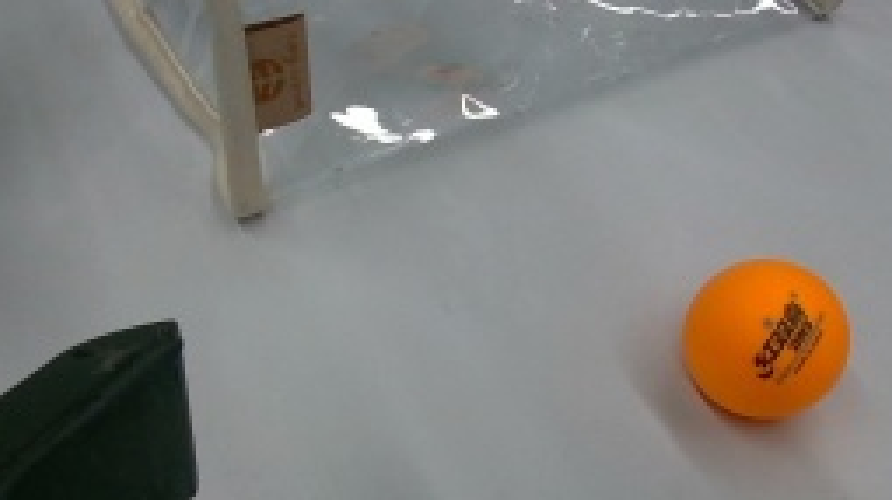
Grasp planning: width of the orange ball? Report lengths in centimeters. 3.8
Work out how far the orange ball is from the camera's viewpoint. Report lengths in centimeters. 17.4
